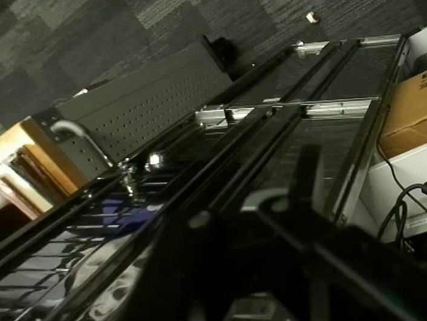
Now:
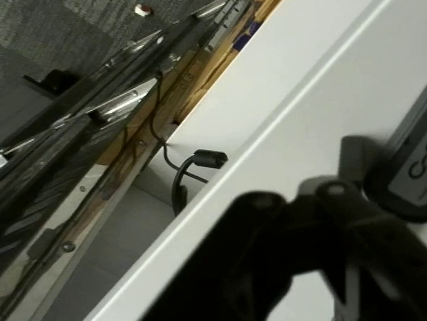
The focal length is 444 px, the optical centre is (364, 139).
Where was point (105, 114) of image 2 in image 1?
[309, 111]
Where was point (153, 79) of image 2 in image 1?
[364, 100]
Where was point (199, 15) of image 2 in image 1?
[363, 42]
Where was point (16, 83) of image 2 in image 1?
[189, 35]
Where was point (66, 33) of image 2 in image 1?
[244, 12]
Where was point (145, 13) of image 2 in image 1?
[314, 20]
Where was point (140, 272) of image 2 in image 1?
out of view
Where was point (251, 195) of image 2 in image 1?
on the gripper
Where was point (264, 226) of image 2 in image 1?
on the gripper
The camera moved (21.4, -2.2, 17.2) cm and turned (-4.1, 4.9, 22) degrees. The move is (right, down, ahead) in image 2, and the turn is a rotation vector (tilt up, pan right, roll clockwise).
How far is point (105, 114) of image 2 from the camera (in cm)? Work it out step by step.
In image 1: (309, 111)
Lens distortion: small
Corrected for the turn = (309, 111) rotated by (4.1, -4.9, -22) degrees = (258, 109)
Parallax in x = 258 - 105 = 153 px
Pixels from centre = 258 - 364 = -106 px
Depth = (focal length * move right - pixels from centre * move ahead) / parallax = (444 * 21.4 - (-106) * 17.2) / 153 = (9501.6 - (-1823.2)) / 153 = 11324.8 / 153 = 74.0 cm
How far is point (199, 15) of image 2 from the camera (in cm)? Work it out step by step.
In image 1: (363, 42)
Lens distortion: small
Corrected for the turn = (363, 42) rotated by (4.1, -4.9, -22) degrees = (282, 23)
Parallax in x = 282 - 199 = 83 px
Pixels from centre = 282 - 364 = -82 px
Depth = (focal length * move right - pixels from centre * move ahead) / parallax = (444 * 21.4 - (-82) * 17.2) / 83 = (9501.6 - (-1410.4)) / 83 = 10912 / 83 = 131.5 cm
